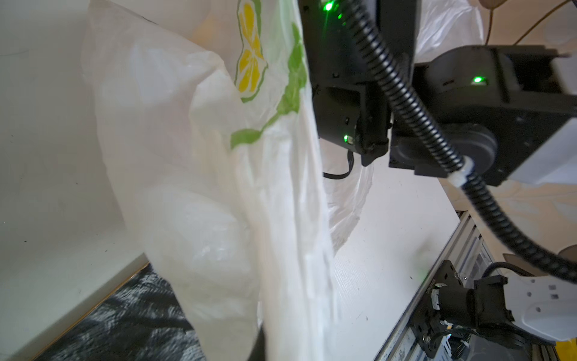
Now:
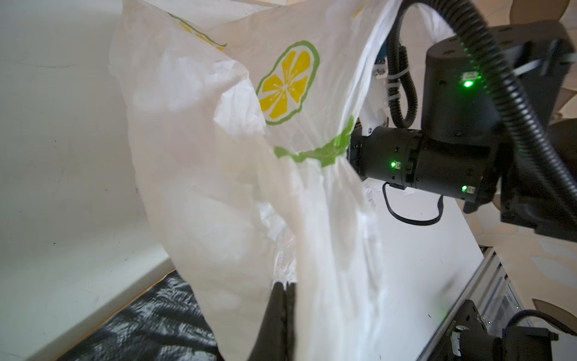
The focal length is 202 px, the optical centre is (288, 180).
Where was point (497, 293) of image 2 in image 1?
[472, 252]
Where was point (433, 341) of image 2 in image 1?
[415, 300]
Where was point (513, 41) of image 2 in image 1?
moved
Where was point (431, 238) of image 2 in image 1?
[411, 207]
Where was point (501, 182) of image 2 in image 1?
moved
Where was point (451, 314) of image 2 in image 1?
[431, 275]
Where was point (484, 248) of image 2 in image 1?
[460, 213]
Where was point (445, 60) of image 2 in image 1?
moved
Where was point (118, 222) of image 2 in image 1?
[93, 214]
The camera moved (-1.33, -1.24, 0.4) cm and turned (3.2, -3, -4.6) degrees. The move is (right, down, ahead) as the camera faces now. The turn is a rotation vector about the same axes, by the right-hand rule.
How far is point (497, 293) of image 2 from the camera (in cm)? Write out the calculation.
Same point in image 1: (472, 252)
Lens distortion: small, but non-square pixels can throw off triangulation
Estimated depth ≈ 50.1 cm
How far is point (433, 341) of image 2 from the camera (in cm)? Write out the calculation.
Same point in image 1: (415, 300)
Lens distortion: small, but non-square pixels can throw off triangulation
Estimated depth ≈ 36.8 cm
